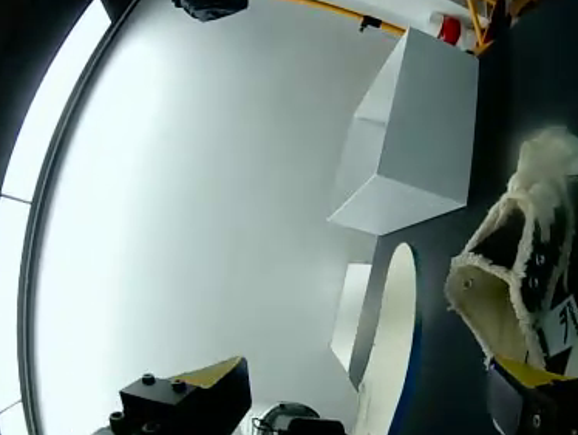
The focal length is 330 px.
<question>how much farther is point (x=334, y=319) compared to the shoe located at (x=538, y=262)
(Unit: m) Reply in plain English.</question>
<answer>The distance from the camera to point (x=334, y=319) exceeds that to the shoe located at (x=538, y=262) by 1.47 meters.</answer>
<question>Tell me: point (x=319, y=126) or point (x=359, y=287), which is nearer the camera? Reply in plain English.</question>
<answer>Measured from the camera, the closer of point (x=319, y=126) and point (x=359, y=287) is point (x=359, y=287).</answer>
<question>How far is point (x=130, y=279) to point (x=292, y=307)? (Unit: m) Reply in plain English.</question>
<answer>Point (x=130, y=279) and point (x=292, y=307) sit about 0.90 meters from each other.</answer>
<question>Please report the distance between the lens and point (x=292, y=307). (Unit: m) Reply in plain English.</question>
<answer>The estimated depth of point (x=292, y=307) from the camera is 1.62 meters.</answer>
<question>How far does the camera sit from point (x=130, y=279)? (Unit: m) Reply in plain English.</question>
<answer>From the viewpoint of this photo, point (x=130, y=279) is 1.61 meters away.</answer>
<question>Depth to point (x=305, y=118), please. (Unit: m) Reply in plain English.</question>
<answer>Relative to the camera, point (x=305, y=118) sits at a depth of 1.74 meters.</answer>
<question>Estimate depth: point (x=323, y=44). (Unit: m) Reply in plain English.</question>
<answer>The photo places point (x=323, y=44) at a depth of 1.80 meters.</answer>
